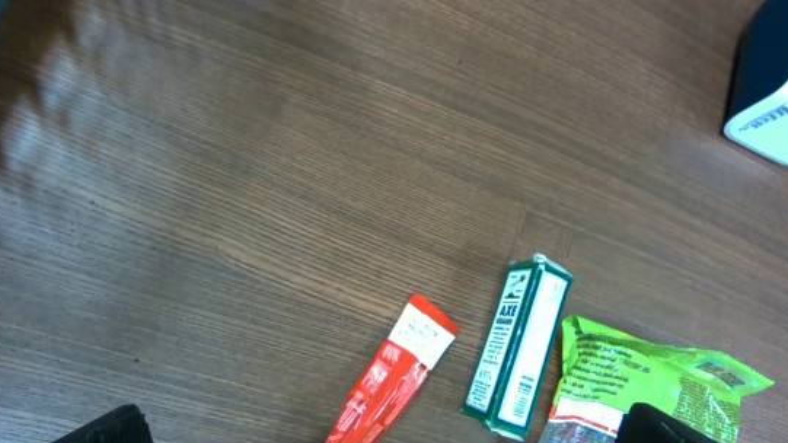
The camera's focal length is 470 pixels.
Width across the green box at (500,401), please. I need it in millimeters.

35 mm.

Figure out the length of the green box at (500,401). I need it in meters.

0.10 m.

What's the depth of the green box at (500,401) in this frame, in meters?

0.25 m.

